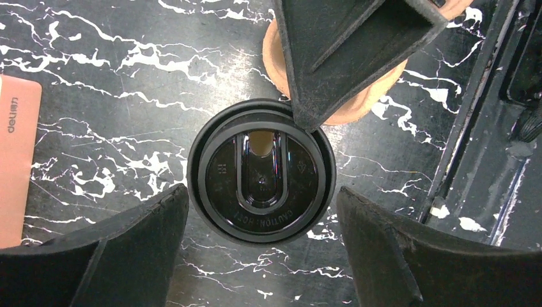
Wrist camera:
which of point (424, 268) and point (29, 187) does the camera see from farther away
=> Point (29, 187)
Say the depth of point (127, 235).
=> 8.4 centimetres
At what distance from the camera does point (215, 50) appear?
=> 26.2 centimetres
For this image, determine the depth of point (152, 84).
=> 26.4 centimetres
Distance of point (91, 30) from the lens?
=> 25.7 centimetres
